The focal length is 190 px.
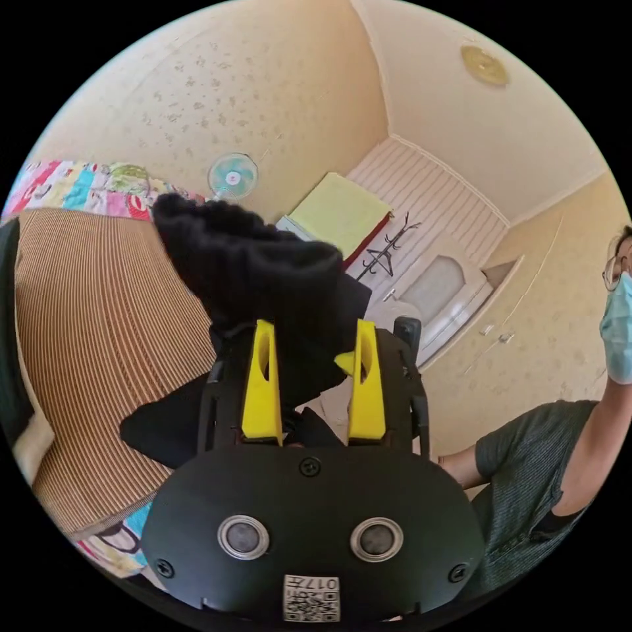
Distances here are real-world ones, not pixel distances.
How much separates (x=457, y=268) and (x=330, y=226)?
1688mm

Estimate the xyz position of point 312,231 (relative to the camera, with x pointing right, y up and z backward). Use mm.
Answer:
(-68, 1065, -2021)

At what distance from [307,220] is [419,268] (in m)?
1.470

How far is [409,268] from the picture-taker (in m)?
2.072

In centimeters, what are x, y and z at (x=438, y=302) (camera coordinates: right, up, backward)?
(150.0, 25.1, -203.3)

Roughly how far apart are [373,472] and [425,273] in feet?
8.094

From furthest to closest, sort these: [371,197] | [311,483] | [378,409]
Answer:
1. [371,197]
2. [378,409]
3. [311,483]

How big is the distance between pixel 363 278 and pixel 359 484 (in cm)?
234.1

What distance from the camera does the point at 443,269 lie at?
1.963m

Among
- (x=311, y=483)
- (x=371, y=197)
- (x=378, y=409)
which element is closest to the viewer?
(x=311, y=483)

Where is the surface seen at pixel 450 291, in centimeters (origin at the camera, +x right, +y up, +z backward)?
(166.9, 39.4, -197.3)

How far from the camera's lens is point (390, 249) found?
2086 mm

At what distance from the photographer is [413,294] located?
6.931 feet

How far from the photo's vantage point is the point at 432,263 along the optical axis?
1.988 metres

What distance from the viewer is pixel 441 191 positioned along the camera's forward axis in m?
1.791

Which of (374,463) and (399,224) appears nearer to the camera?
(374,463)

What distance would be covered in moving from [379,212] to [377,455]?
2.293 metres

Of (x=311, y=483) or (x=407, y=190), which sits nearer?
(x=311, y=483)

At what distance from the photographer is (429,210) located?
1.882 metres

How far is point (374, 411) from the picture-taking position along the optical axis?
0.067m

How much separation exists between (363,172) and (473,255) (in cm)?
183.2

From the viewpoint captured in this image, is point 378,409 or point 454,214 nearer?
point 378,409

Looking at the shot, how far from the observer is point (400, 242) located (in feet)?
6.693
